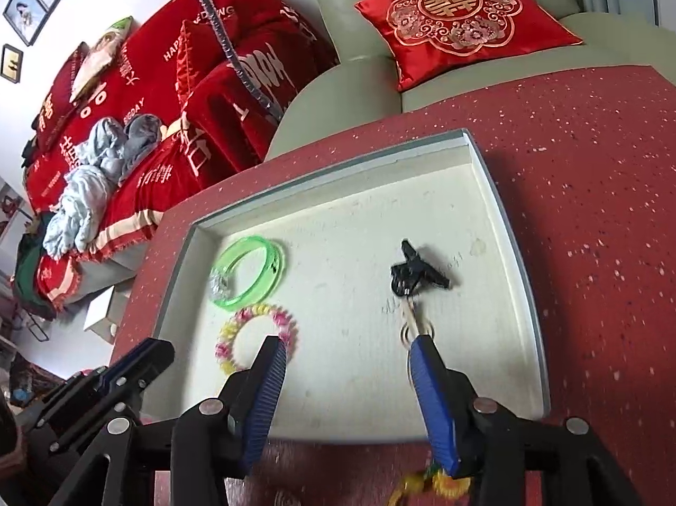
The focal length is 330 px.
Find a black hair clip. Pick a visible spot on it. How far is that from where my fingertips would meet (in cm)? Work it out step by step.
Where the fingertips would meet: at (348, 352), depth ≈ 12.9 cm
Black hair clip: at (406, 275), depth ≈ 20.1 cm
Forward = object depth − fingertip depth = 20.1 − 12.9 = 7.2 cm
Right of the fingertips ≈ 3.7 cm
Down from the fingertips ≈ -2.9 cm
Distance = √(forward² + right² + down²) = √(7.2² + 3.7² + (-2.9)²) = 8.6 cm
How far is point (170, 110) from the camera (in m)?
1.175
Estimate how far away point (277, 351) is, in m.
0.110
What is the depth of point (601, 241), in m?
0.169
